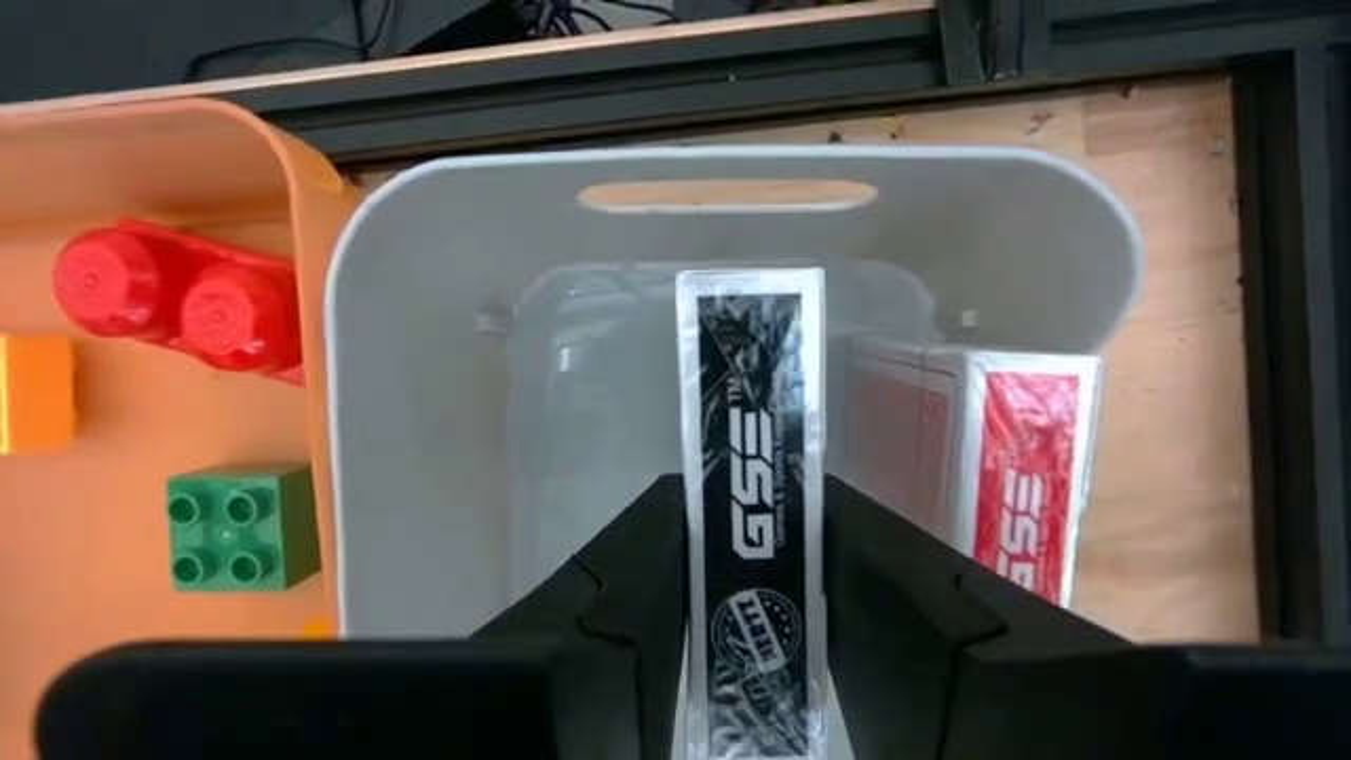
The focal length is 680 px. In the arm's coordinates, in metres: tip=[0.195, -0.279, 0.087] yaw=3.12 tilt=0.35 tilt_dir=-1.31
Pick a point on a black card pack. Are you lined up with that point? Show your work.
Black card pack: at (754, 507)
Going straight down, the gripper lands at: (744, 498)
Error right in the picture ≈ 0.002 m
Error up in the picture ≈ 0.003 m
Picture right, in the arm's axes = (cos(yaw), sin(yaw)) = (cos(3.12), sin(3.12)) = (-1.000, 0.022)
Picture up, in the arm's axes = (-sin(yaw), cos(yaw)) = (-0.022, -1.000)
Move = error right × picture right + error up × picture up = 0.002 × (-1.000, 0.022) + 0.003 × (-0.022, -1.000) = (-0.002, -0.003) m
Goal = tip + move = (0.195, -0.279) + (-0.002, -0.003) = (0.193, -0.282) m
Length of the move = √((-0.002)² + (-0.003)²) = 0.004 m
Lined up (within 0.02 m)? 0.004 < 0.02, so yes
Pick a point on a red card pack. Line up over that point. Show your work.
Red card pack: at (1012, 497)
Going straight down, the gripper lands at: (744, 498)
Error right in the picture ≈ 0.041 m
Error up in the picture ≈ 0.002 m
Picture right, in the arm's axes = (cos(yaw), sin(yaw)) = (cos(3.12), sin(3.12)) = (-1.000, 0.022)
Picture up, in the arm's axes = (-sin(yaw), cos(yaw)) = (-0.022, -1.000)
Move = error right × picture right + error up × picture up = 0.041 × (-1.000, 0.022) + 0.002 × (-0.022, -1.000) = (-0.041, -0.001) m
Goal = tip + move = (0.195, -0.279) + (-0.041, -0.001) = (0.154, -0.280) m
Length of the move = √((-0.041)² + (-0.001)²) = 0.041 m
Lined up already (within 0.02 m)? 0.041 ≥ 0.02, so no
